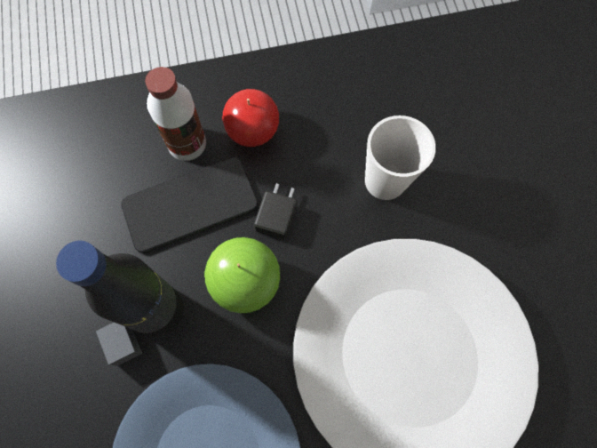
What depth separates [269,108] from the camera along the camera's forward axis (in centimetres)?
59.5

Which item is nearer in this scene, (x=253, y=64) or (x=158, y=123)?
(x=158, y=123)

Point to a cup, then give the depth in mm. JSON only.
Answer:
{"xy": [397, 155], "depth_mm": 609}

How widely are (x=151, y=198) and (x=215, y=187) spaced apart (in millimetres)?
78

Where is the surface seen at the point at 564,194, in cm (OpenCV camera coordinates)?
(31.2, -3.5, 62.6)

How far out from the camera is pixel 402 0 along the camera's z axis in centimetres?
168.9

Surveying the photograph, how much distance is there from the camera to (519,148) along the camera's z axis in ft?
2.111

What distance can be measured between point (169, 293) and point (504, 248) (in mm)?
379

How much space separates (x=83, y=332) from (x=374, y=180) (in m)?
0.368

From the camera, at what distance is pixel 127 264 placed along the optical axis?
0.422 m

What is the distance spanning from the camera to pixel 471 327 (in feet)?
1.873

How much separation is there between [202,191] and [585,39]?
0.533m

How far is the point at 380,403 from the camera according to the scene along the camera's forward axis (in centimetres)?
54.6

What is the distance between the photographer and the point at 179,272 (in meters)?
0.589

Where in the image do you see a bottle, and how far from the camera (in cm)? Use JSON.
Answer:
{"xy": [122, 289], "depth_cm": 40.9}

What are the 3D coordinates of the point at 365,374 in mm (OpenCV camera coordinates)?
(71, 161, 554)

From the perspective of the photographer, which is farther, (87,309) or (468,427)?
(87,309)

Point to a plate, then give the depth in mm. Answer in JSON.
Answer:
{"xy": [415, 351], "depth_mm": 563}

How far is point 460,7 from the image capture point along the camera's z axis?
5.678ft
